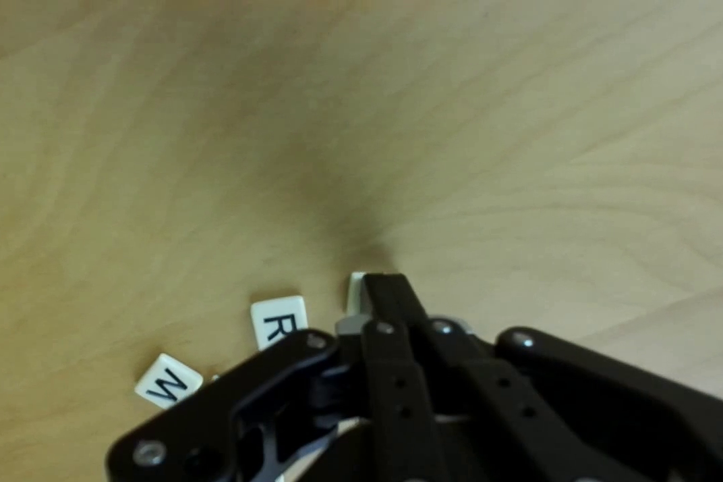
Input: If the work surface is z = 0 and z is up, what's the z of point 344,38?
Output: Roughly 0.0 centimetres.
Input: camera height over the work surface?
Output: Roughly 15.3 centimetres.
